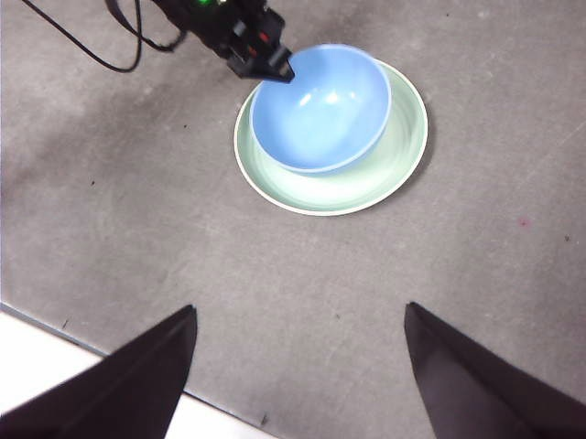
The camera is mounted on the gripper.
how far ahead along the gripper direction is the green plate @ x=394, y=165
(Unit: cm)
31.2 cm

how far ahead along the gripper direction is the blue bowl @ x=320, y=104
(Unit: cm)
37.4 cm

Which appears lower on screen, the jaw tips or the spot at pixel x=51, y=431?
the spot at pixel x=51, y=431

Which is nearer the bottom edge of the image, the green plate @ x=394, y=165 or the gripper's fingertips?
the gripper's fingertips

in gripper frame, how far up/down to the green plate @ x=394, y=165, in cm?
down by 3.1 cm

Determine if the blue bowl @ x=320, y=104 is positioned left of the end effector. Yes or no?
no

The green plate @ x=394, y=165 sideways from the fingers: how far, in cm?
right by 9.6 cm

